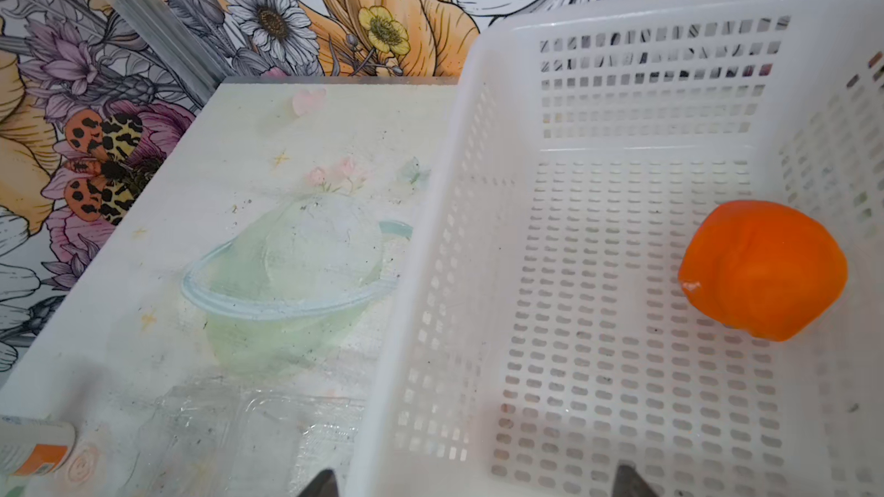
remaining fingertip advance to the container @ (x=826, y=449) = 8.8 cm
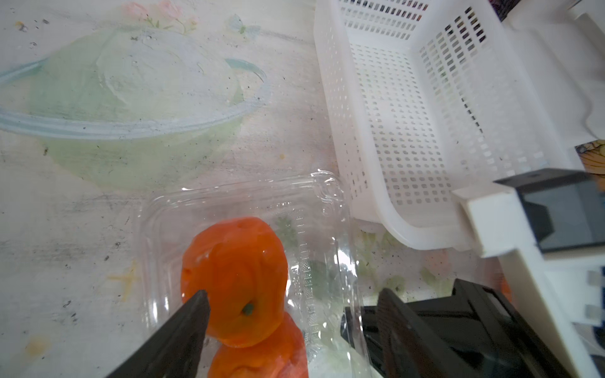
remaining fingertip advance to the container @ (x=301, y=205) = 13.9 cm
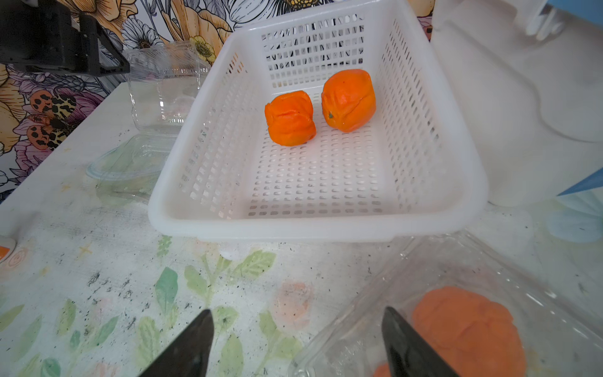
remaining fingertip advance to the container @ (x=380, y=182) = 18.7 cm
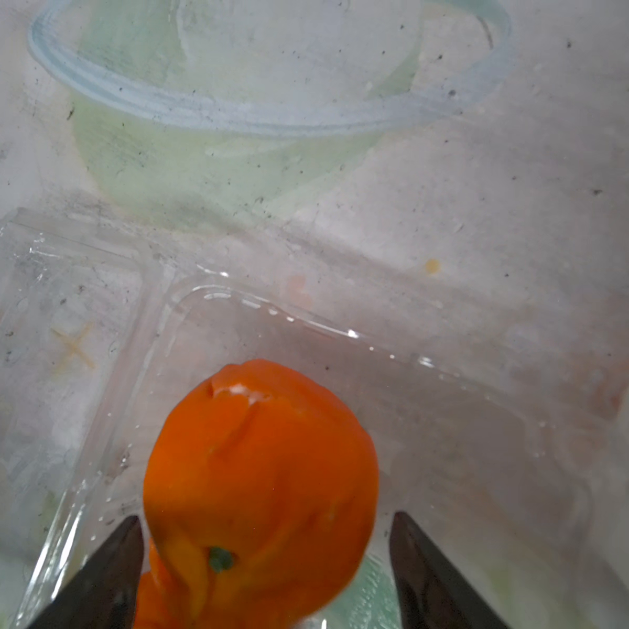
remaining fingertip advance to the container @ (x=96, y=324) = 9.9 cm
